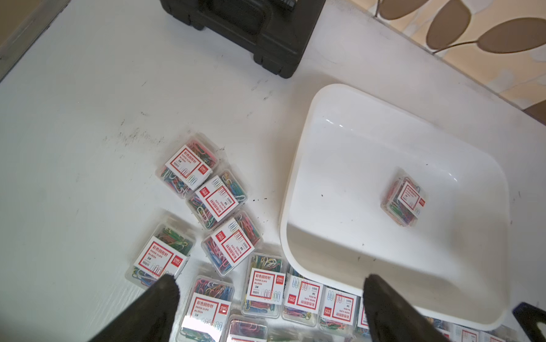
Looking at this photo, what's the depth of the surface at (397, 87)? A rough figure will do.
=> The z-distance from the camera to the surface at (397, 87) is 41 cm.
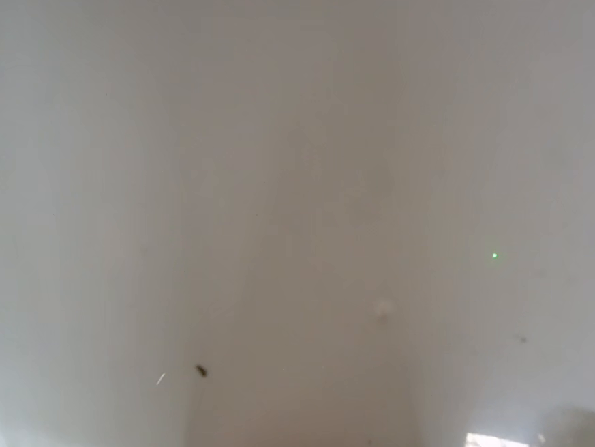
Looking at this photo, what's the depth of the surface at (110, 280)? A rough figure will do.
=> The z-distance from the camera to the surface at (110, 280) is 9 cm.
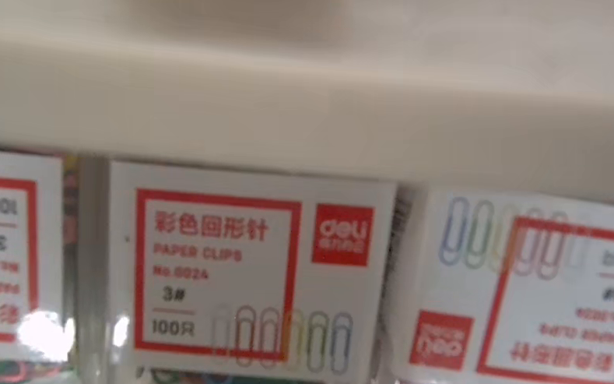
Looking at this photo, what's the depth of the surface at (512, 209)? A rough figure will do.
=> The z-distance from the camera to the surface at (512, 209) is 9 cm.
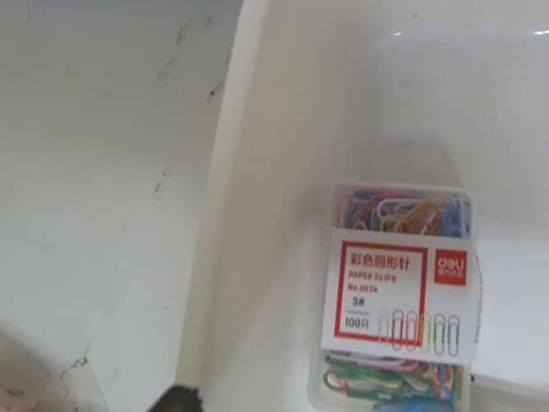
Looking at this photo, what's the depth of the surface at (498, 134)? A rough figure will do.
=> The z-distance from the camera to the surface at (498, 134) is 19 cm.
